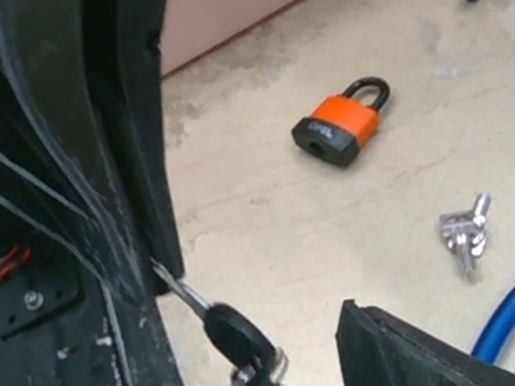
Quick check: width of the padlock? roughly 4.0 cm
